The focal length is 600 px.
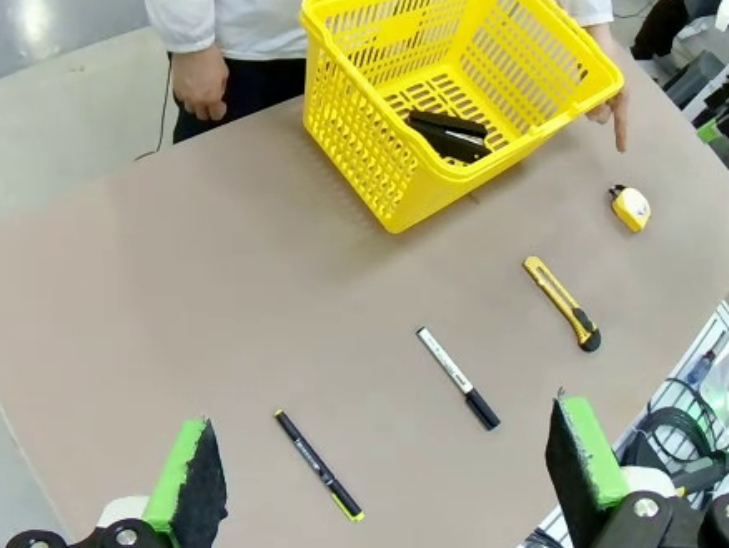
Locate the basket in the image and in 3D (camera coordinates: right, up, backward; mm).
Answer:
(375, 157), at (12, 120, -615)

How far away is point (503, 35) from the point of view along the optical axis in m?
0.778

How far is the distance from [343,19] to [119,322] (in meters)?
0.407

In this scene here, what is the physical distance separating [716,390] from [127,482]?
95.6 cm

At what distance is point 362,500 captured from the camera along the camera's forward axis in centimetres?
57.4

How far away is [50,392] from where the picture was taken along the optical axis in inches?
20.60

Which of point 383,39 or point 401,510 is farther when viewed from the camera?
point 383,39

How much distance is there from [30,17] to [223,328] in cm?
178.2

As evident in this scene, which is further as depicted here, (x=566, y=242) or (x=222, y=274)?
(x=566, y=242)

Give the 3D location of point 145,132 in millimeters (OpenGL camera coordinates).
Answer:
(-653, 419, -1687)

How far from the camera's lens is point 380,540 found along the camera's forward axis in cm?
56.1

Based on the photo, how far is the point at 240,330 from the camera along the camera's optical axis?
61.0 centimetres

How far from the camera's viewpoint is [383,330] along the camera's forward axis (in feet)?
2.165

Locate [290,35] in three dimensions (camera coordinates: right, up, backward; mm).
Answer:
(-100, 326, -779)

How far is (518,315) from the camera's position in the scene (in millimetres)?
722

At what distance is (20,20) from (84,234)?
1.646 m

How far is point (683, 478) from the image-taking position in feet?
2.638
